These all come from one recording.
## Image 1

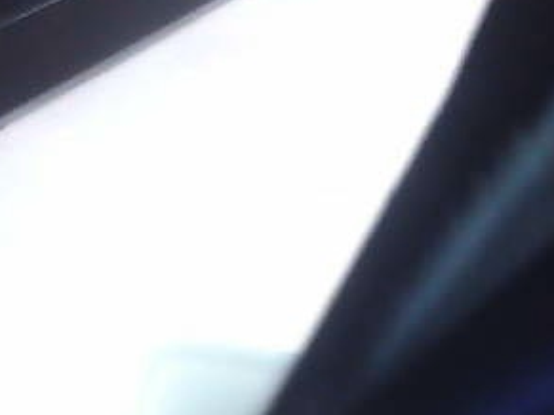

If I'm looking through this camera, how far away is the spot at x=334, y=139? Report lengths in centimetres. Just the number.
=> 25.8
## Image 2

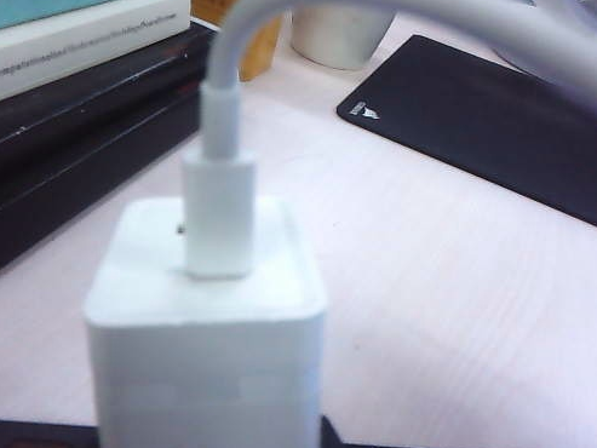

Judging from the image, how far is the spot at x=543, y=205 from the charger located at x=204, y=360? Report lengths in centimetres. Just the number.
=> 37.3
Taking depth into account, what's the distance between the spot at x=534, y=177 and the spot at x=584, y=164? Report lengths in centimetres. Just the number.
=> 7.8
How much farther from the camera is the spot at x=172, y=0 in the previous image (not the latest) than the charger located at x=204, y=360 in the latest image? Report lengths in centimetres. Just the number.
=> 19.0
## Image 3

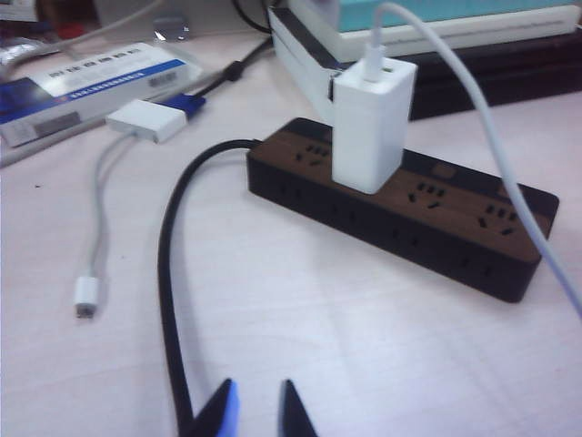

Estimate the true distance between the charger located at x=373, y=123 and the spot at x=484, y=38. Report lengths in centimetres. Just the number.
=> 24.4
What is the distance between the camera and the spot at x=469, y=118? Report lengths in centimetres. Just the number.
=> 39.2
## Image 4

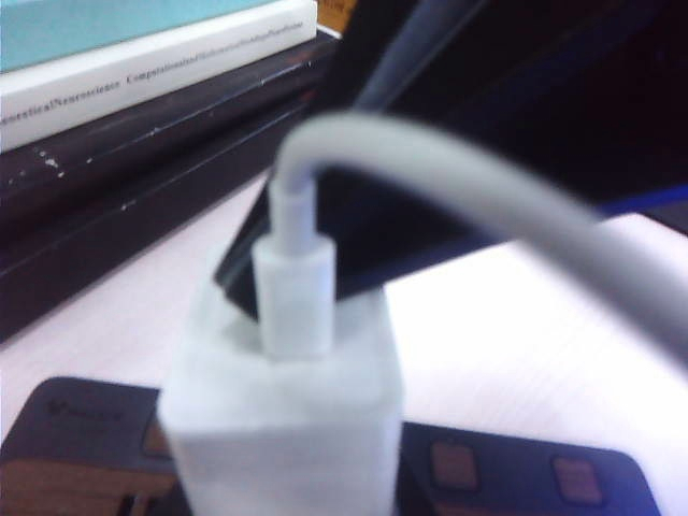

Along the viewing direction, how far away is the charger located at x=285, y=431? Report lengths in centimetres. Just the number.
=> 7.0
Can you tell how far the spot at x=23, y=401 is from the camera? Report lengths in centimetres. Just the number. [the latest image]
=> 17.0
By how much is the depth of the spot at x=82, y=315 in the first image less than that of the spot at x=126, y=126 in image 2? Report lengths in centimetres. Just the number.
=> 7.4
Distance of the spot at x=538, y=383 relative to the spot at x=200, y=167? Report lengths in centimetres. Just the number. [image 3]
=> 27.1
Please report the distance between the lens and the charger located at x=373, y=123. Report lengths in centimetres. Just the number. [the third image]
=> 22.8
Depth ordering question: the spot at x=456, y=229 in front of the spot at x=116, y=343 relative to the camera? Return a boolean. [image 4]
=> true
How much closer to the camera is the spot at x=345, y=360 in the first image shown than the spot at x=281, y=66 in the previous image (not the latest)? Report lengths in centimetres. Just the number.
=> 41.8
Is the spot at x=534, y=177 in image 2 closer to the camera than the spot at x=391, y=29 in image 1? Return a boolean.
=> false
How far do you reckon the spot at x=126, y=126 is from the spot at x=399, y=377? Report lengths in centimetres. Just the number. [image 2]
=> 17.5
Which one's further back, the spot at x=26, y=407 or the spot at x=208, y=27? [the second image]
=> spot at x=208, y=27
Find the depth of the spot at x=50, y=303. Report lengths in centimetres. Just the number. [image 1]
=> 19.9
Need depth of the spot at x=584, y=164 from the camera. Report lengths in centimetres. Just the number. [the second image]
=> 46.7
